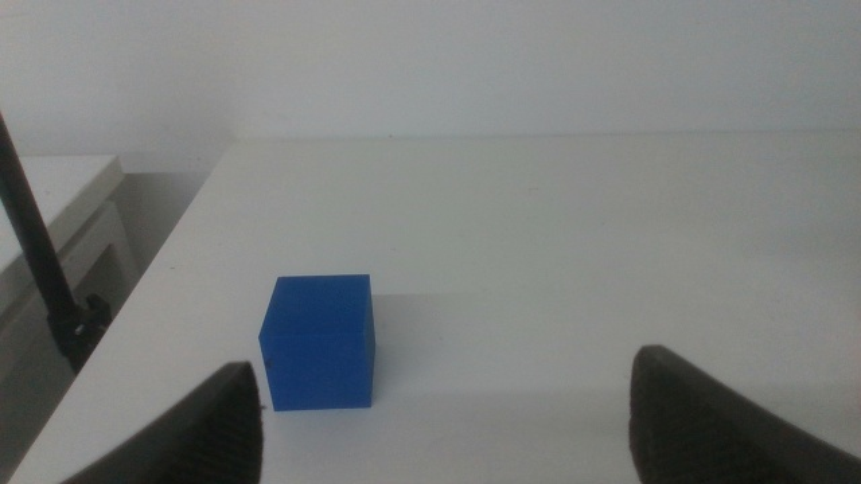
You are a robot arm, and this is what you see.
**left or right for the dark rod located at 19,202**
Left.

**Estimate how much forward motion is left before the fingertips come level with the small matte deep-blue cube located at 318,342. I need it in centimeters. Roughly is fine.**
16 centimeters.

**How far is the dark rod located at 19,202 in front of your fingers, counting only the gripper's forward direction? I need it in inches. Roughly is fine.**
12 inches.

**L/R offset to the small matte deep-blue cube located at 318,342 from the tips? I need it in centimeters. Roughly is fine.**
Left by 6 centimeters.

